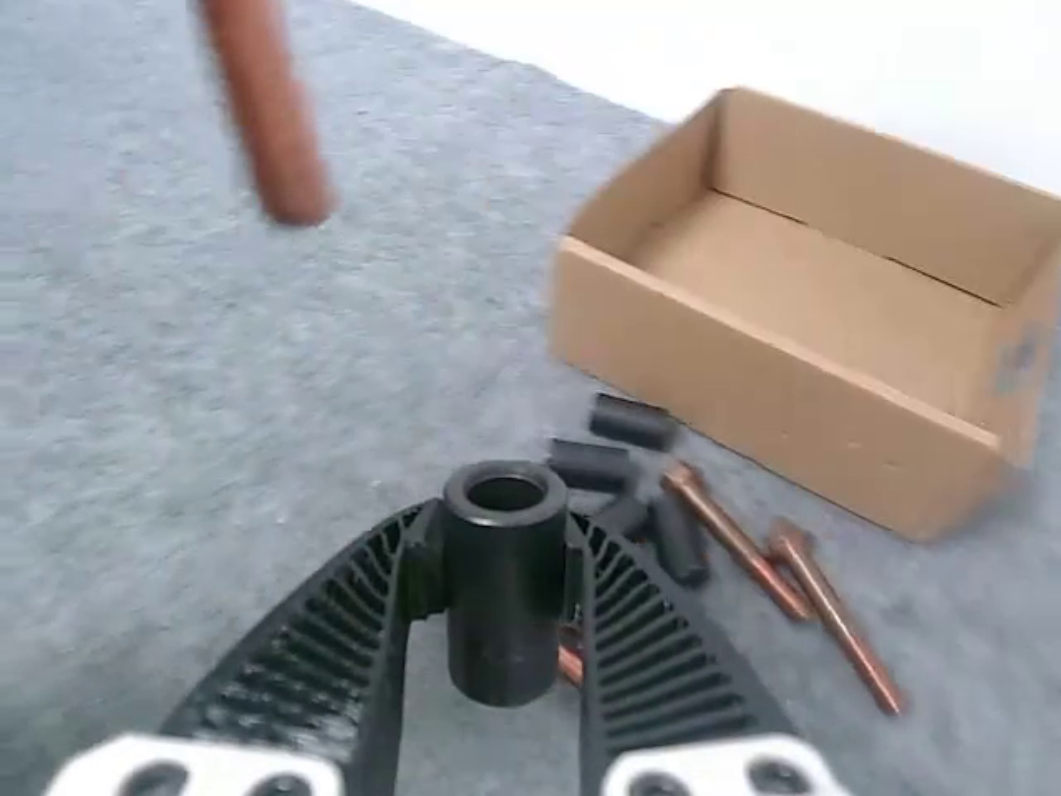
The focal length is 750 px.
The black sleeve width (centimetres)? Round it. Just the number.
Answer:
2
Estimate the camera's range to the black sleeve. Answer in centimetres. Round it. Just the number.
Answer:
12
